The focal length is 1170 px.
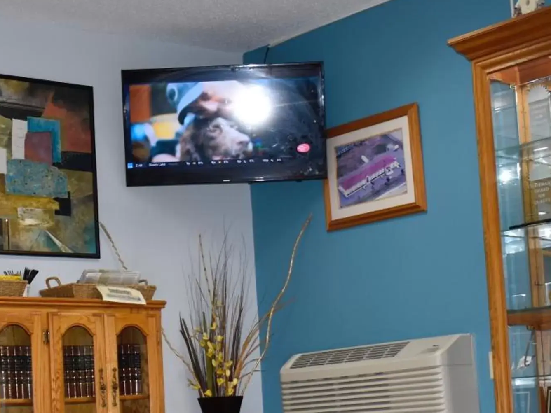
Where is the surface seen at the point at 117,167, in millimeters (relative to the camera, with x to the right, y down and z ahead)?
(-811, -199, 5976)

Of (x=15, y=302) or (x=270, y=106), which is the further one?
(x=270, y=106)

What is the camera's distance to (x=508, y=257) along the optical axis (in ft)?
15.8

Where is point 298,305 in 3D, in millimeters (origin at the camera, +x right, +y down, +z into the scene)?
(119, 517, 6119)

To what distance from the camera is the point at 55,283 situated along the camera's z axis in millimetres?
5595

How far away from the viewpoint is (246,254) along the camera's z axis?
6392mm

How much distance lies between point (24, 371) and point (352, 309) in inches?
66.8

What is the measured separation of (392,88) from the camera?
5736mm

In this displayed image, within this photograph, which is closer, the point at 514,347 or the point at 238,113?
the point at 514,347

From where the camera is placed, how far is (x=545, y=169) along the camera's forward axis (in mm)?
4799

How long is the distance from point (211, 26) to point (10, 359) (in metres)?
2.11

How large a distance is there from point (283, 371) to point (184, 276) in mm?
766

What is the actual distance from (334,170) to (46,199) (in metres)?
1.46

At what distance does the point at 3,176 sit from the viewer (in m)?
5.49

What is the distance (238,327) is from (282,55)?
58.8 inches

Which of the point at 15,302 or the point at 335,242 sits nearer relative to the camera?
the point at 15,302

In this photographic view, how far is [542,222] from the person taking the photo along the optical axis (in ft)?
15.7

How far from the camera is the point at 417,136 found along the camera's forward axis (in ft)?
18.3

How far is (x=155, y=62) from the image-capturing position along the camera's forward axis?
6.24m

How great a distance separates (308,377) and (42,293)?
1334 mm

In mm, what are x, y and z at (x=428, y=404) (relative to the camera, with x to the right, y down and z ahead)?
(655, 855, 5096)
